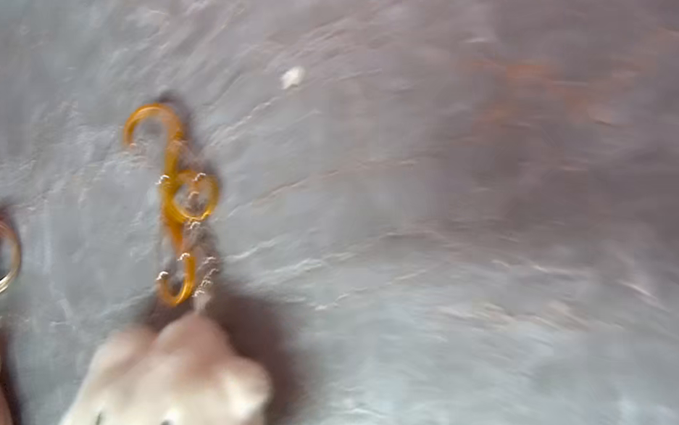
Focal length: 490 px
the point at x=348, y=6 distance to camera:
8 inches.
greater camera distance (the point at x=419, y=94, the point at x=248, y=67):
The point at x=248, y=67.
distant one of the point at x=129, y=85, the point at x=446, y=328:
The point at x=129, y=85.
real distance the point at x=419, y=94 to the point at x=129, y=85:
6 inches.
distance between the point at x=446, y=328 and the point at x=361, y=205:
2 inches.
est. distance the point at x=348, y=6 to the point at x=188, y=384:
6 inches.
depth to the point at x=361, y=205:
8 inches.
